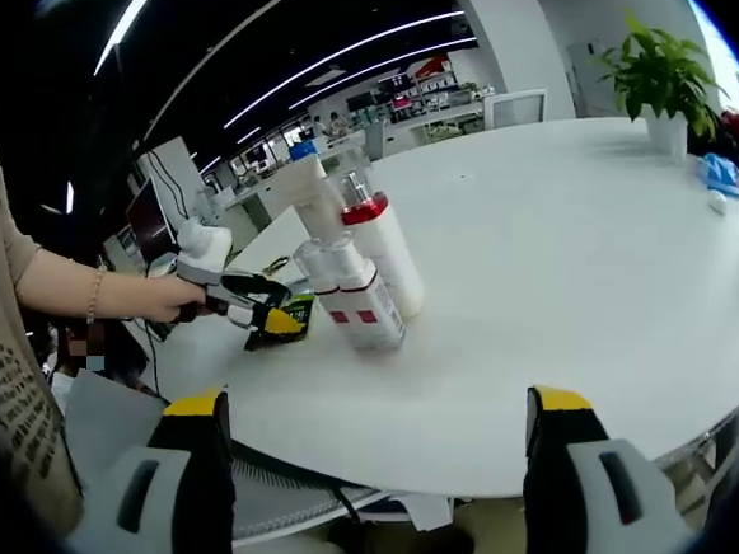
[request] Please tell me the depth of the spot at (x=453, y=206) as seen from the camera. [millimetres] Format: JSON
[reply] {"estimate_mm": 449}
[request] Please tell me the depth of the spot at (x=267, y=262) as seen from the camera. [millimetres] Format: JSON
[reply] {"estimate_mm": 617}
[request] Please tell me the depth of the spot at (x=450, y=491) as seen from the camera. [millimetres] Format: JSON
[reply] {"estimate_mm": 126}
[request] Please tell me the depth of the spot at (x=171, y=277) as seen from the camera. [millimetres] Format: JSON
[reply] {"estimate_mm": 280}
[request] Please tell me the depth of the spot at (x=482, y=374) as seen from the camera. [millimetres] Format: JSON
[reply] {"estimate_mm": 190}
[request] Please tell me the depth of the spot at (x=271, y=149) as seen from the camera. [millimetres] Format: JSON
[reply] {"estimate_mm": 5023}
